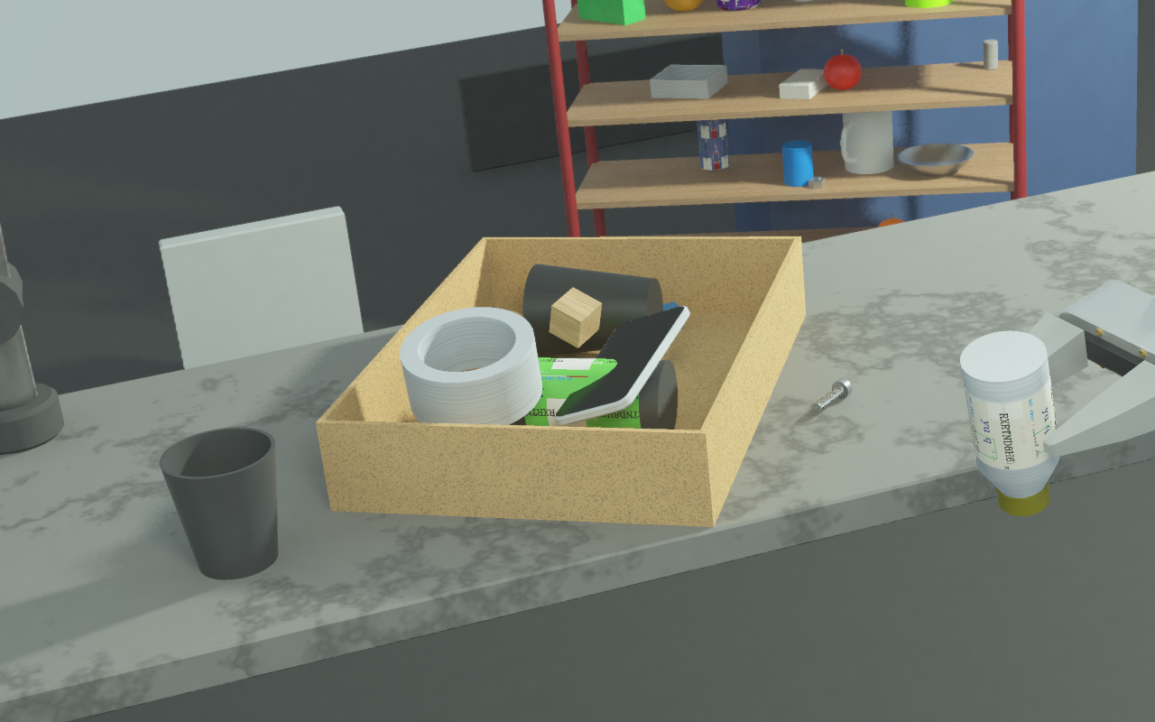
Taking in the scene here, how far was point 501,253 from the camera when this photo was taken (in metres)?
1.776

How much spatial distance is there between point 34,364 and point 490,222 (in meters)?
1.076

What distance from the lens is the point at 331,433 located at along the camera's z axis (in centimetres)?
143.1

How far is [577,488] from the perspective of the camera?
1.392 meters

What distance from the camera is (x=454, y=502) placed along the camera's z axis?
1.426 m

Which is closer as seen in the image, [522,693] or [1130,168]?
[522,693]

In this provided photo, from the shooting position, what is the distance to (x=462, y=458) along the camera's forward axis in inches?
55.44

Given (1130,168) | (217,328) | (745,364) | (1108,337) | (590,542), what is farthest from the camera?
(1130,168)

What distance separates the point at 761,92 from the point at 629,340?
6.293ft

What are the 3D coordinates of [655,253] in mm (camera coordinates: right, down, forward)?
(71, -98, 1733)

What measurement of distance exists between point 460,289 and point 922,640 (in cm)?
110.0

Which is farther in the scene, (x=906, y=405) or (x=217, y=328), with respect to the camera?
(x=217, y=328)

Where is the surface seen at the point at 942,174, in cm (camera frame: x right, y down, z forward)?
(63.3, -32.3, 330.1)

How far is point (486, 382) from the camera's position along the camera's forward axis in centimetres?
141.9

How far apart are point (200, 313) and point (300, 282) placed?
18.4 centimetres

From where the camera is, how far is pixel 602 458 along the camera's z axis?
4.512 ft

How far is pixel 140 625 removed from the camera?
1328 mm

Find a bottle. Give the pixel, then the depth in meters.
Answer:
(1011, 417), 1.054 meters

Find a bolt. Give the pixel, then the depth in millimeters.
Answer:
(836,392), 1539 millimeters
